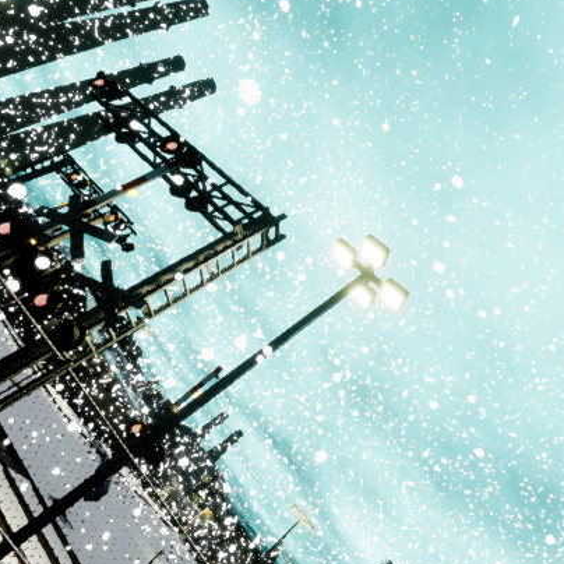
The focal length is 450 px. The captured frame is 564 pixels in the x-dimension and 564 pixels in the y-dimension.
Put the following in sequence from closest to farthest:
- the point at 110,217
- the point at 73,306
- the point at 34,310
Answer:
the point at 34,310
the point at 110,217
the point at 73,306

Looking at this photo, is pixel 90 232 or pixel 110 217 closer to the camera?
pixel 90 232

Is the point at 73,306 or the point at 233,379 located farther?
the point at 73,306

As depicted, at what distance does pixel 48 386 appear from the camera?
144 feet

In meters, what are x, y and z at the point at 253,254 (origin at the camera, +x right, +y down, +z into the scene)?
(-0.71, -0.76, 12.10)

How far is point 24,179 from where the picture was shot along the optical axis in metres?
26.8

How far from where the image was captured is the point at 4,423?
19748 millimetres

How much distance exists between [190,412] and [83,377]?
49.9 m

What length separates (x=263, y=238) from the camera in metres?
11.9

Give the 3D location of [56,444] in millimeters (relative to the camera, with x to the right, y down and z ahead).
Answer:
(-13152, 9563, 28425)

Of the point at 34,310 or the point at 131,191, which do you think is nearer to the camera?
the point at 34,310

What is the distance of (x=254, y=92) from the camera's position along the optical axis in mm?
2744

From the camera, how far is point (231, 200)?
12.2 metres

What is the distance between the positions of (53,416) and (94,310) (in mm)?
29990

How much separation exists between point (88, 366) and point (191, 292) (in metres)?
57.5

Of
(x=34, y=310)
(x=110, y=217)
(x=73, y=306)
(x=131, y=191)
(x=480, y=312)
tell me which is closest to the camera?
(x=480, y=312)

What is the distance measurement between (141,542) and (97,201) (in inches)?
1302

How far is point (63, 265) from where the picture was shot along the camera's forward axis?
2101 inches

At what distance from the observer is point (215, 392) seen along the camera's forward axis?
31.6 ft

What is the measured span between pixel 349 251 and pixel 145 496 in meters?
74.9

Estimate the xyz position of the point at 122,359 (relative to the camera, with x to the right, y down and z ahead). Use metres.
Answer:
(-21.30, 10.36, 63.83)

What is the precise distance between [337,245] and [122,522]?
29563mm

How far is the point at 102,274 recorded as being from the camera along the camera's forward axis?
10432mm
